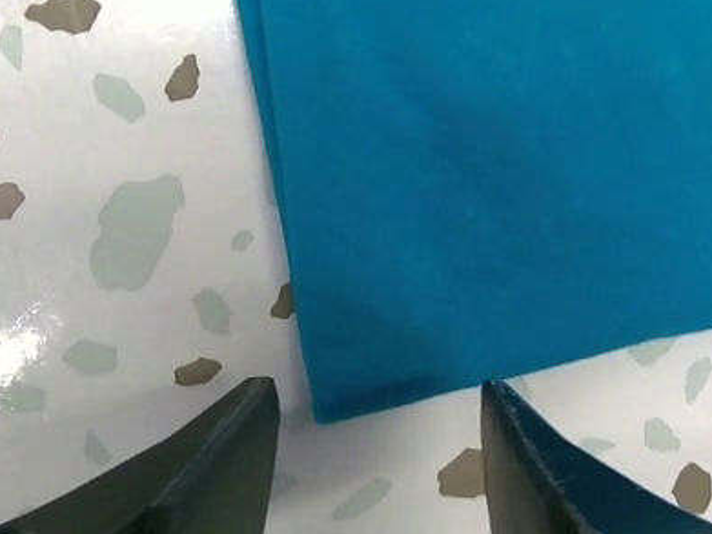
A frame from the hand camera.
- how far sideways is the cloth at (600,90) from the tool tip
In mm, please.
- 55 mm right
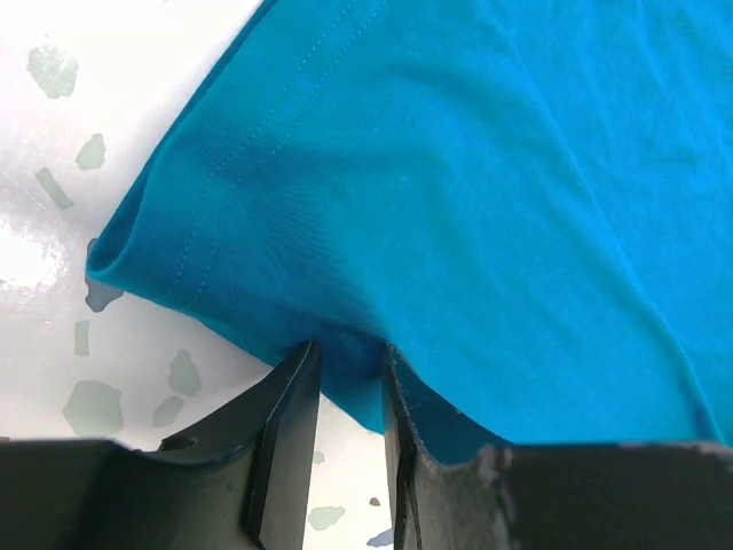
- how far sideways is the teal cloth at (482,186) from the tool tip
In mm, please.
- 49 mm right
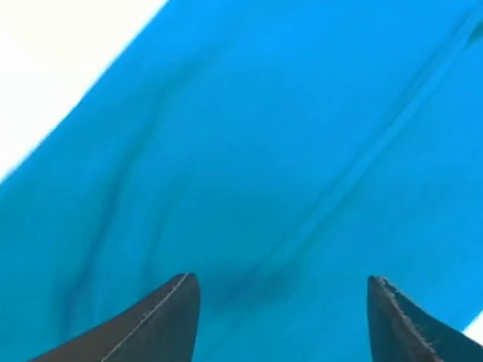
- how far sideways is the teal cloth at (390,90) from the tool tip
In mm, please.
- 47 mm right
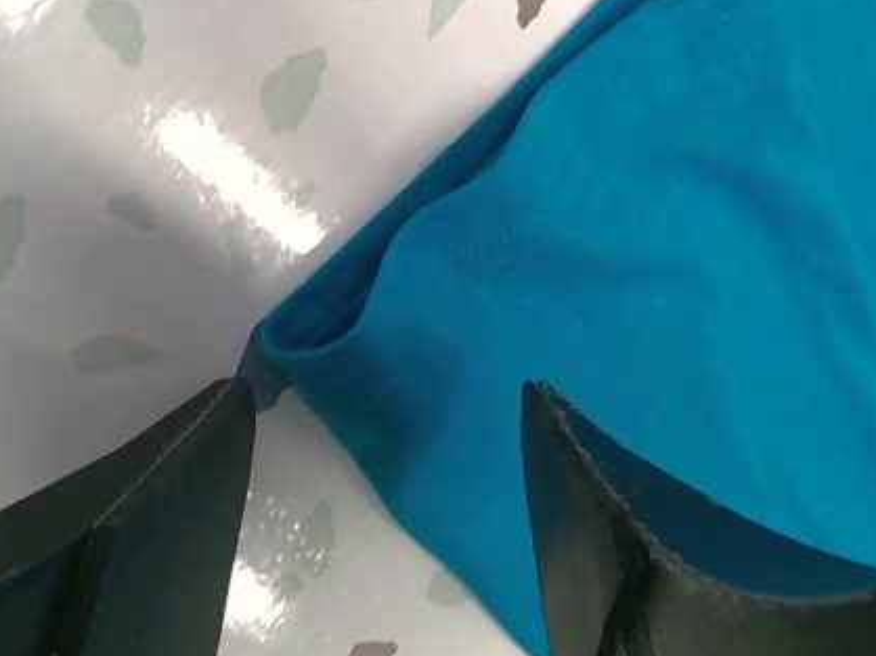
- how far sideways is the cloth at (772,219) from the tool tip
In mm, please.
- 96 mm right
